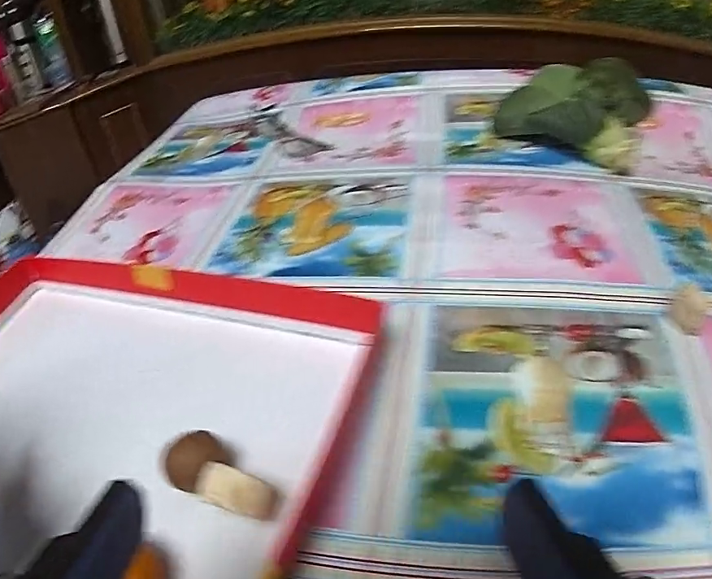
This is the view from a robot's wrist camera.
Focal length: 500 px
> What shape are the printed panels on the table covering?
The printed panels are four-sided, like squares or rectangles.
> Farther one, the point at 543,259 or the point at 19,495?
The point at 543,259 is deeper.
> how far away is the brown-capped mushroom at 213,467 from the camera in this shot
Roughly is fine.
Depth: 161 mm.
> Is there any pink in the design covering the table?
Yes, there is.
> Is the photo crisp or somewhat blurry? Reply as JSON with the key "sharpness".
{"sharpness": "somewhat blurry"}
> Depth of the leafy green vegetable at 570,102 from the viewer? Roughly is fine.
The depth is 346 mm.
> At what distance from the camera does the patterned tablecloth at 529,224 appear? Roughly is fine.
About 296 mm.
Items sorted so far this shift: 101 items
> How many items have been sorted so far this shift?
So far this shift, 101 items have been sorted.
